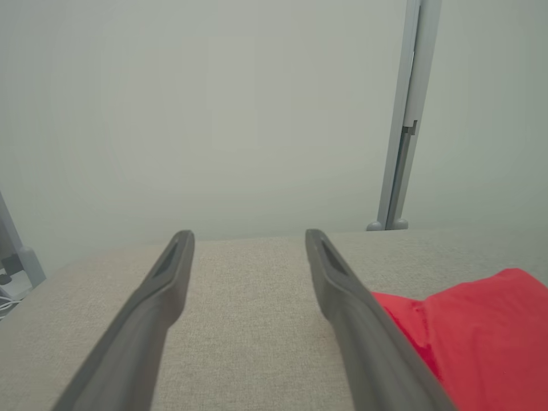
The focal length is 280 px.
Euclidean distance the spot at 227,49 to the spot at 13,99 (centimetres) = 48
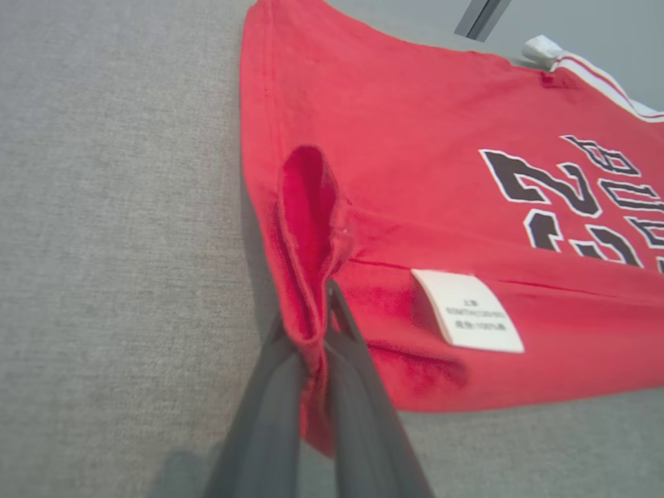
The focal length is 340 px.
Euclidean distance the spot at 98,335 to the spot at 633,241 (centimetres) = 28
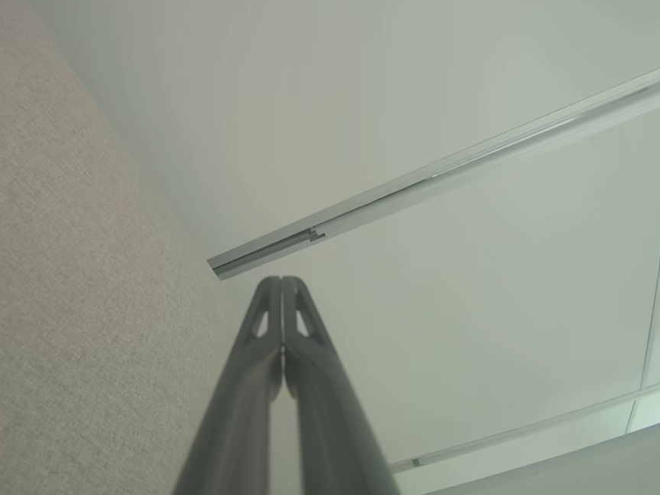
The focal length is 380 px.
Euclidean distance the spot at 374,355 to the spot at 659,186 (centimetres) = 77
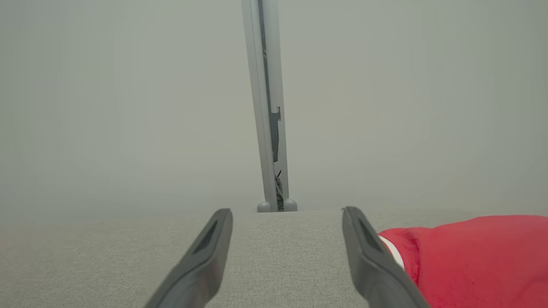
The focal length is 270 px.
Euclidean distance the spot at 511,160 to the spot at 323,1 (centimetres) = 63
